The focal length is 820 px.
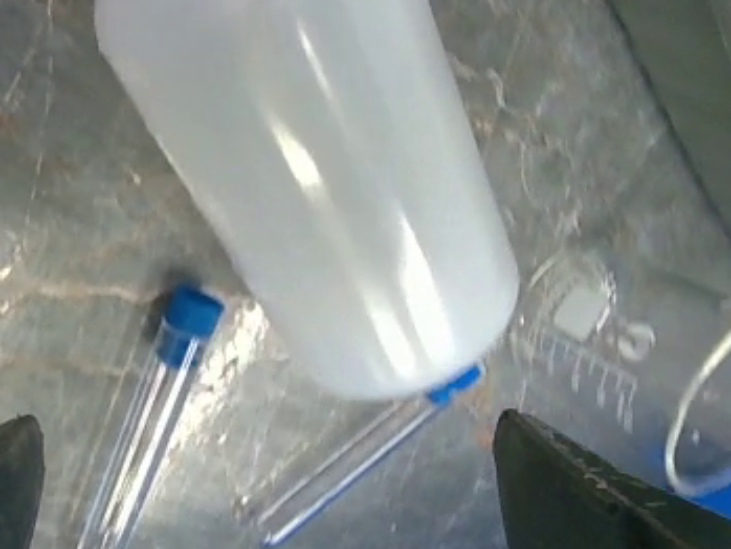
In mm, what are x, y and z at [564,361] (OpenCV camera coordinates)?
(71, 32, 303)

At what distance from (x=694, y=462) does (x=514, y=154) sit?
0.704 ft

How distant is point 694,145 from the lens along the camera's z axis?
0.888 ft

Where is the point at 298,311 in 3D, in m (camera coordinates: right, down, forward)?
(-0.014, 0.008, 0.173)

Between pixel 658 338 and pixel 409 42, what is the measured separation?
22.1cm

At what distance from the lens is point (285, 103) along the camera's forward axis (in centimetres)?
14.0

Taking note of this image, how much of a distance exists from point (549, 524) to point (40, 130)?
126 millimetres

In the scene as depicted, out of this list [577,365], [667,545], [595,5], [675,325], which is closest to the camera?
[667,545]

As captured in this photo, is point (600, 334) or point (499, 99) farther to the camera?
point (600, 334)

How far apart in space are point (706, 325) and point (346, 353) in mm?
224

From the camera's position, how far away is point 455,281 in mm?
172

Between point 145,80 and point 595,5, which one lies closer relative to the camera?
point 145,80

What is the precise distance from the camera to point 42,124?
0.17 m

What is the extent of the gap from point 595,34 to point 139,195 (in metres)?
0.14

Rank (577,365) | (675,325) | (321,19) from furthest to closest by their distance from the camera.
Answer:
(675,325) > (577,365) > (321,19)

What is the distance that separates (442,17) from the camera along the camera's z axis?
0.22 metres

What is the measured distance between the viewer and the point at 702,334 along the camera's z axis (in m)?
0.35

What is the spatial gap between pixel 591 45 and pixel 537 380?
0.375 ft

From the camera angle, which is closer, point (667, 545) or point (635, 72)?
point (667, 545)

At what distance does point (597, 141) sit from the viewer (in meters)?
0.27

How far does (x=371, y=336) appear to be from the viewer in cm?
17.1

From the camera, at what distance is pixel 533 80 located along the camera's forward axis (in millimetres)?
244

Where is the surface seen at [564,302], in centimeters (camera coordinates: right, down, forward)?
(6.7, 1.0, 29.0)
